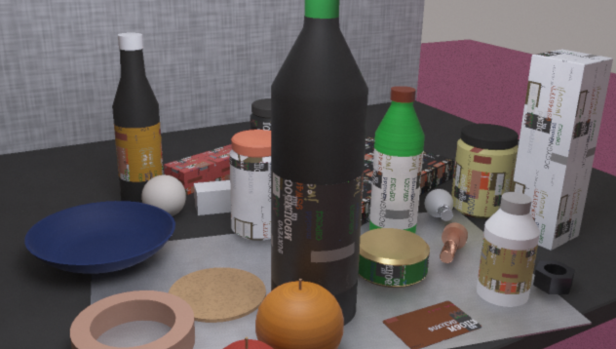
Operator: How far is the jar near (x=250, y=184) from where the picture was taken?
Robot: Around 770 millimetres.
Operator: Which one's nearer, the card near (x=431, y=325) or the spot at (x=77, y=239)?
Robot: Should be the card near (x=431, y=325).
Operator: How distant is the bottle near (x=318, y=159) from the card near (x=431, y=325)?
Robot: Straight line: 214 millimetres.
Operator: How far does the bottle near (x=318, y=159) lie from the point of view of this shot?
Robot: 559 millimetres, roughly.
Operator: Quick one: depth of the bowl near (x=100, y=236)?
Robot: The depth is 797 millimetres.
Operator: Checking: how far is the spot at (x=105, y=100) from my camera right now?
Robot: Its depth is about 1132 millimetres.
